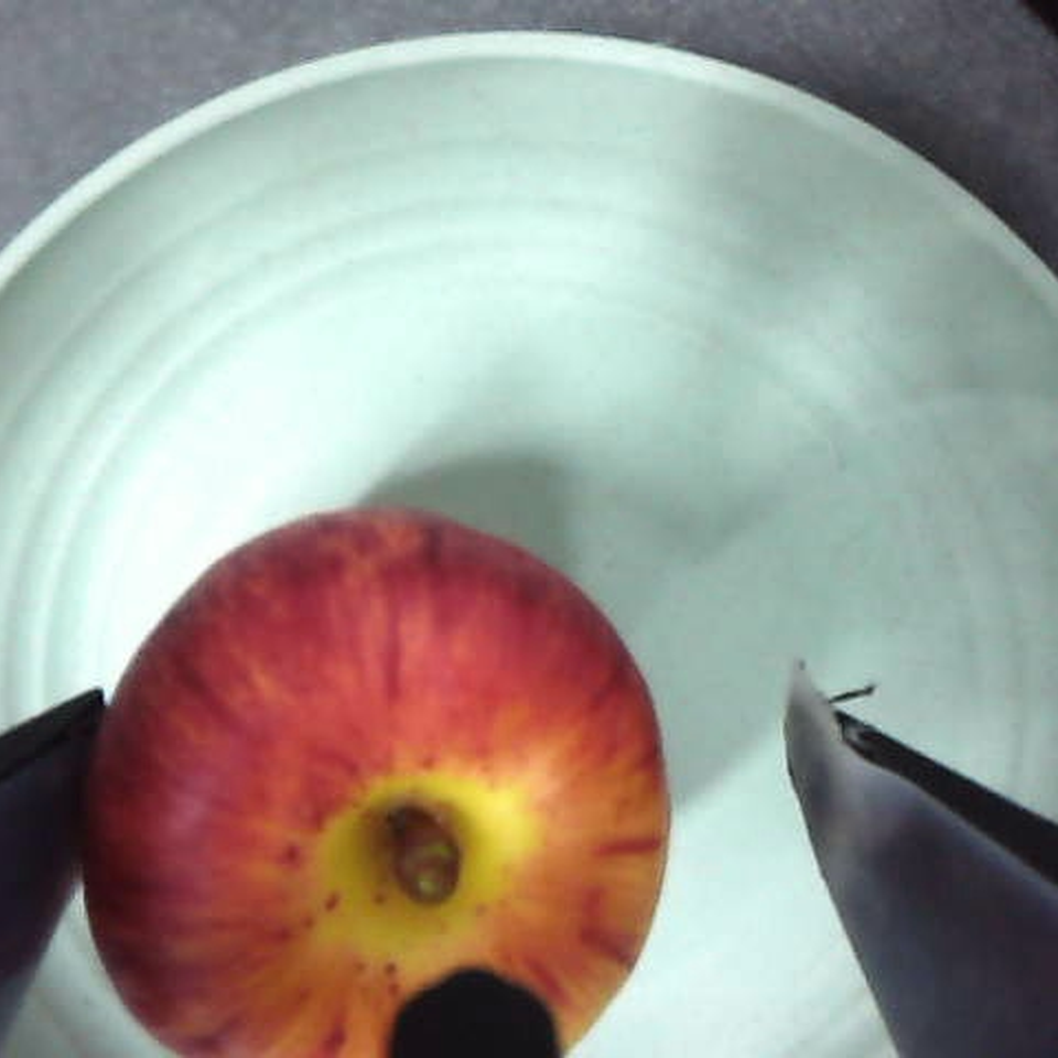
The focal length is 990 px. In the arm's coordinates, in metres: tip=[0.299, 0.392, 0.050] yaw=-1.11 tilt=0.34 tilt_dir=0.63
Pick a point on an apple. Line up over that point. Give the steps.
Apple: at (380, 770)
Spot straight below the gripper: (457, 717)
Offset right in the image: about -0.005 m
Offset up in the image: about 0.003 m
Image right, in the arm's axes = (cos(yaw), sin(yaw)) = (cos(-1.11), sin(-1.11)) = (0.445, -0.896)
Image up, in the arm's axes = (-sin(yaw), cos(yaw)) = (0.896, 0.445)
Move = offset right * image right + offset up * image up = -0.005 * (0.445, -0.896) + 0.003 * (0.896, 0.445) = (0.000, 0.006) m
New position = tip + move = (0.299, 0.392) + (0.000, 0.006) = (0.299, 0.398) m
Length of the move = sqrt(0.000^2 + 0.006^2) = 0.006 m
Already lined up (within 0.02 m)? 0.006 < 0.02, so yes
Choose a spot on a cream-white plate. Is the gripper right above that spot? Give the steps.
Cream-white plate: at (613, 303)
Spot straight below the gripper: (457, 717)
Offset right in the image: about 0.023 m
Offset up in the image: about 0.061 m
Image right, in the arm's axes = (cos(yaw), sin(yaw)) = (cos(-1.11), sin(-1.11)) = (0.445, -0.896)
Image up, in the arm's axes = (-sin(yaw), cos(yaw)) = (0.896, 0.445)
Move = offset right * image right + offset up * image up = 0.023 * (0.445, -0.896) + 0.061 * (0.896, 0.445) = (0.065, 0.007) m
New position = tip + move = (0.299, 0.392) + (0.065, 0.007) = (0.364, 0.399) m
Length of the move = sqrt(0.065^2 + 0.007^2) = 0.065 m
Lined up (within 0.02 m)? 0.065 >= 0.02, so no
